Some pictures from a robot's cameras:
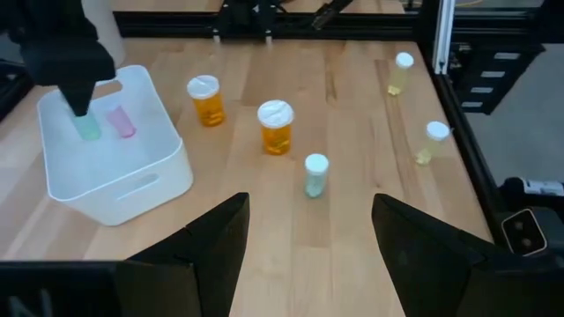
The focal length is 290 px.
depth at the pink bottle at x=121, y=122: 40.7 cm.
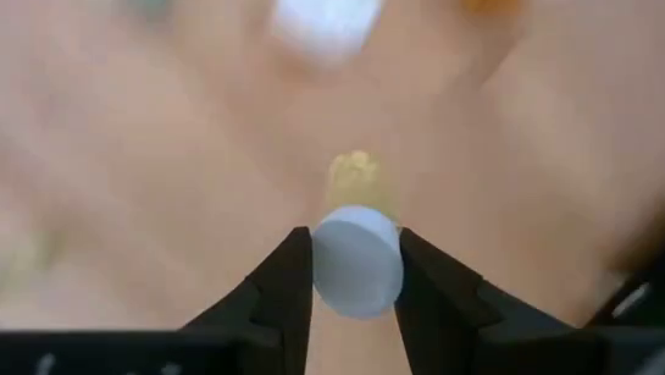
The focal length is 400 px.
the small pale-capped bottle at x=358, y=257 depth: 9.4 cm.
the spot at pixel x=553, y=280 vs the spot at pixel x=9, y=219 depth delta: 6.6 cm.
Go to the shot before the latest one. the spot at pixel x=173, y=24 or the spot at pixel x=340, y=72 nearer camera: The spot at pixel x=340, y=72.
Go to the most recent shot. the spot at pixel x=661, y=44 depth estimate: 26.7 cm.
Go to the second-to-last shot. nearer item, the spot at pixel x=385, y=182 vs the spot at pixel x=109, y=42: The spot at pixel x=385, y=182.
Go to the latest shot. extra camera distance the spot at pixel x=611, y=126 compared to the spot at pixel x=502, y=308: 20.5 cm.
